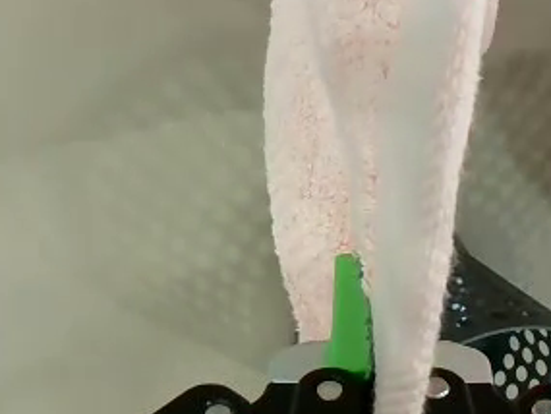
<question>distance camera point x=39, y=167
Use inches. Just the number.</question>
<answer>20.4</answer>
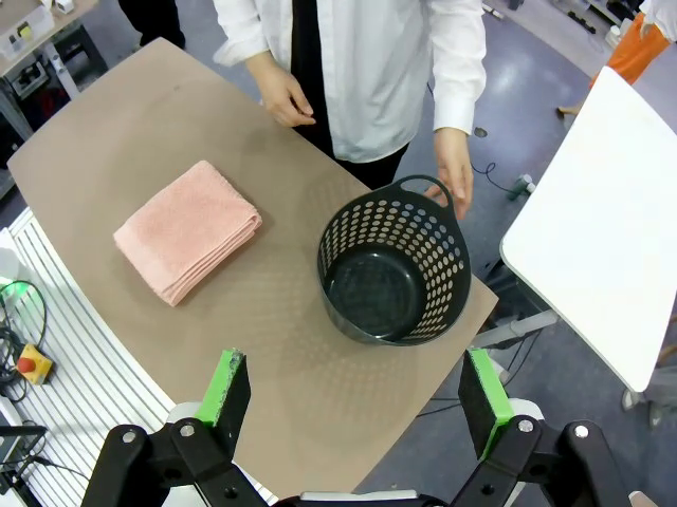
<question>distance camera point x=132, y=308
Use inches. Just the number.</question>
<answer>27.1</answer>
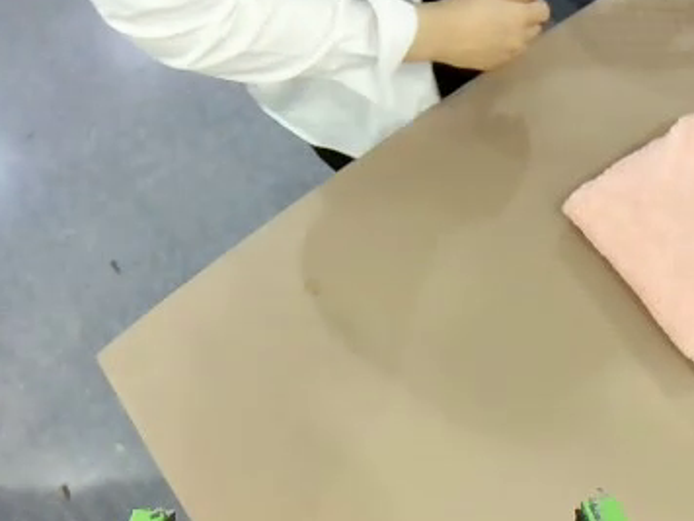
<question>distance camera point x=361, y=281
Use inches. Just the number.</question>
<answer>31.1</answer>
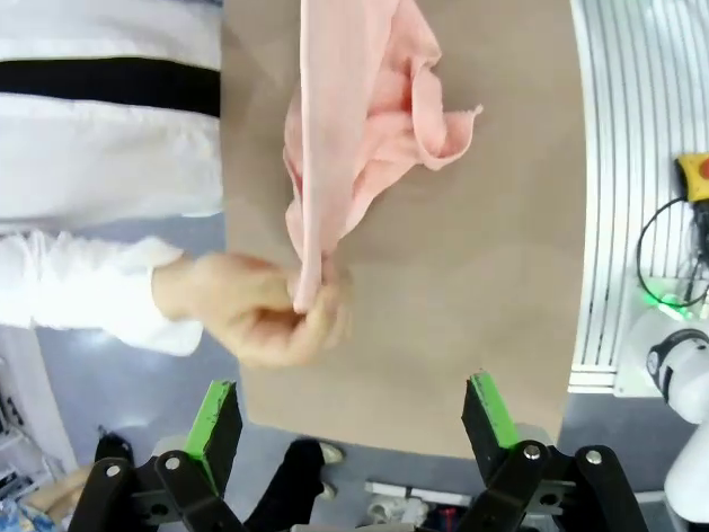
<question>distance camera point x=674, y=112
Use inches. Just the number.</question>
<answer>21.6</answer>
